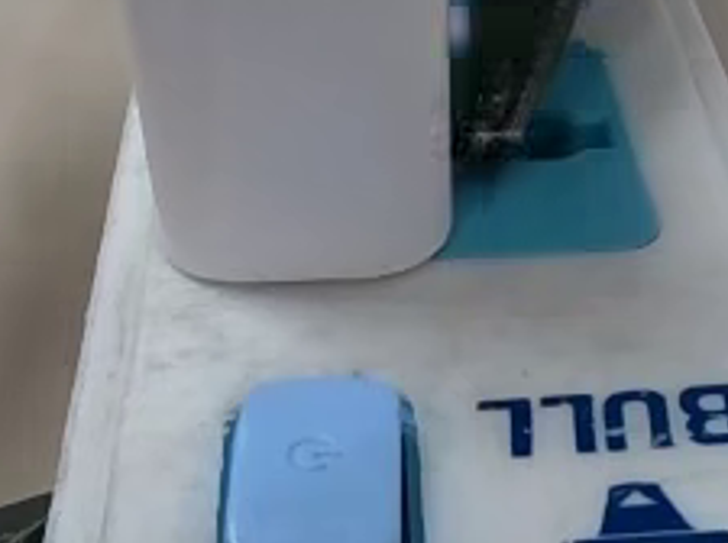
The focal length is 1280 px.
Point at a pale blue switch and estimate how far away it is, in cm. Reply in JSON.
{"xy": [318, 450], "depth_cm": 8.0}
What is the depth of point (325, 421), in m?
0.081
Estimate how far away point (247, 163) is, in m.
0.090
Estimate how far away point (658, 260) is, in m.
0.096
